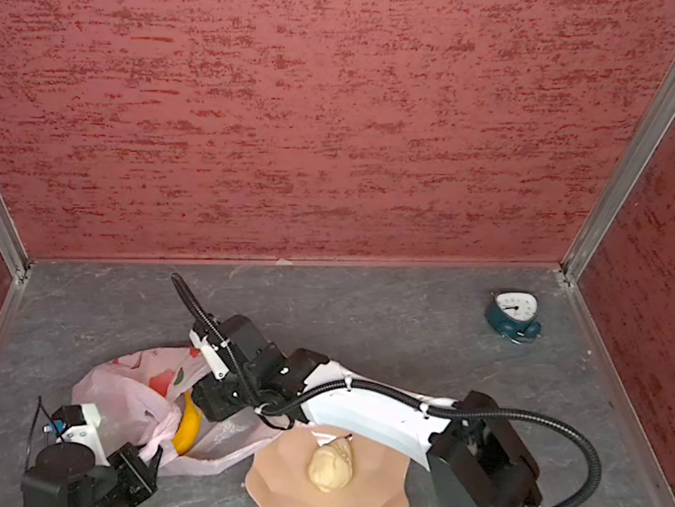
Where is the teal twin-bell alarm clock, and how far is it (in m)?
(504, 309), 1.105 m
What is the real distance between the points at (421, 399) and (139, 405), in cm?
38.5
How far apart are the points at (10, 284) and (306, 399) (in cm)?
88.2
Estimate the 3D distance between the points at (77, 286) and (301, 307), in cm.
46.6
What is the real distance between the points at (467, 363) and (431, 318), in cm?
12.0
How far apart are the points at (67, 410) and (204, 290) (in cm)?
54.1
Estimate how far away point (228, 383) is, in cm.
81.4
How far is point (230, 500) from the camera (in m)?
0.910
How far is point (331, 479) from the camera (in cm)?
88.3
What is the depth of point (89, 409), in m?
0.712
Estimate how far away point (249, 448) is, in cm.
82.1
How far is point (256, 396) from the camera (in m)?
0.707
